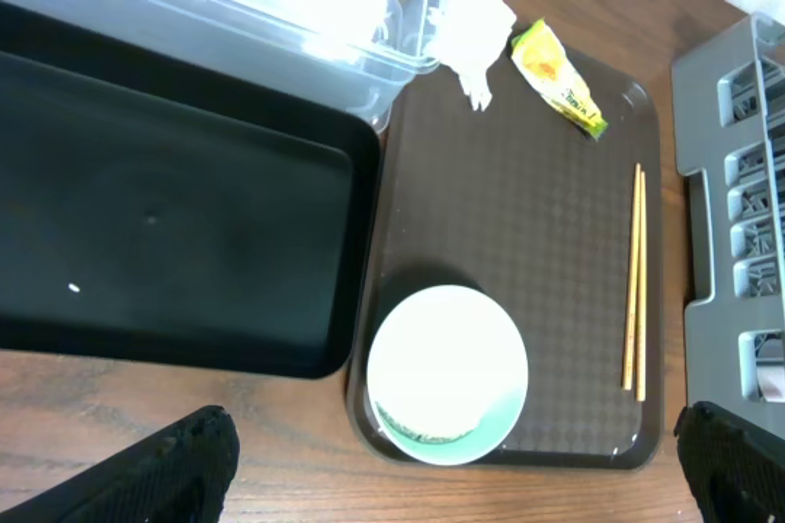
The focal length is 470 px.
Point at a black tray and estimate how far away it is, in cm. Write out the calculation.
Pixel: (183, 183)
Edge pixels: (156, 361), (185, 65)
Apparent size = √((185 - 156)² + (361 - 65)²) = 297 px
Actual size ≈ 18.9 cm
Distance = focal length · actual size / apparent size = 470 · 18.9 / 297 = 29.9 cm
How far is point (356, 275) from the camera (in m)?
0.34
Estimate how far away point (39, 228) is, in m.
0.28
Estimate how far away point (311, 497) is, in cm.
31.0
